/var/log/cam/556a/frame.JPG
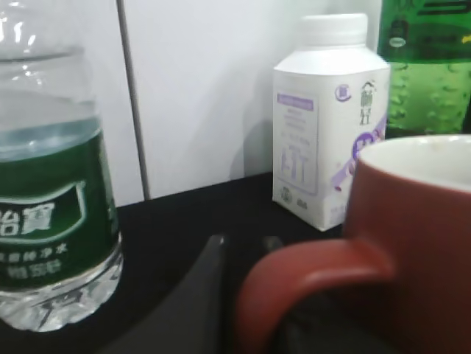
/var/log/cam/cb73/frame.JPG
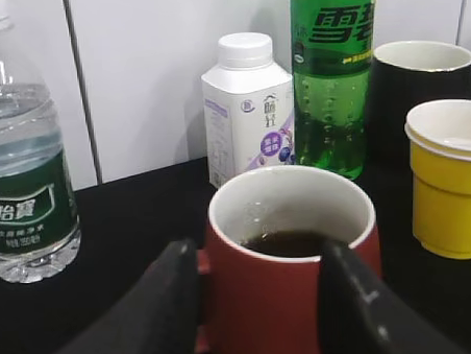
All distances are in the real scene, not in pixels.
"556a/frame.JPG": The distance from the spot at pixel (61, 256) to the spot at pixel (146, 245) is 7cm.
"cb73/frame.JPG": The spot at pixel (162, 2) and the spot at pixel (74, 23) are 7cm apart.
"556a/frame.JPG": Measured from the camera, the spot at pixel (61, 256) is 14cm away.
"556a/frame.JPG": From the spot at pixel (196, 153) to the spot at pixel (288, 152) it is 7cm.
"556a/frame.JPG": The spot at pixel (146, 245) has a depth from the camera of 21cm.
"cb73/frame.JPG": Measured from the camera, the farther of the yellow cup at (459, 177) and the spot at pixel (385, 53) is the spot at pixel (385, 53).
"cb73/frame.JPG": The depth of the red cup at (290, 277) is 22cm.
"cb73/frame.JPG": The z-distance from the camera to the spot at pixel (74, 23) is 36cm.
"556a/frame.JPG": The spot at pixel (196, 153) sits 26cm from the camera.
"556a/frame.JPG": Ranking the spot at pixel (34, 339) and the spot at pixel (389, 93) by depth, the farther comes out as the spot at pixel (389, 93).
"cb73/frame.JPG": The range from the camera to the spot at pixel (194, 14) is 40cm.
